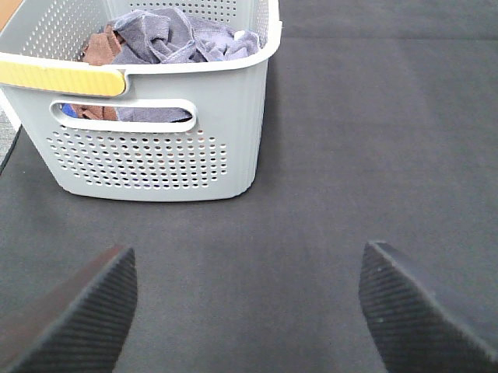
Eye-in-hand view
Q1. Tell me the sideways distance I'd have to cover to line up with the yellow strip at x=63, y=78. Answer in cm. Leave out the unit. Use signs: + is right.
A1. -13.4

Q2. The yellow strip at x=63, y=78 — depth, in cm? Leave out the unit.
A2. 28.9

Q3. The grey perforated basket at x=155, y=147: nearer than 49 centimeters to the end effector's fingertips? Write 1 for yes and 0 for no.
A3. 1

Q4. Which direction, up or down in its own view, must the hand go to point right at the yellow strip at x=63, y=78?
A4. up

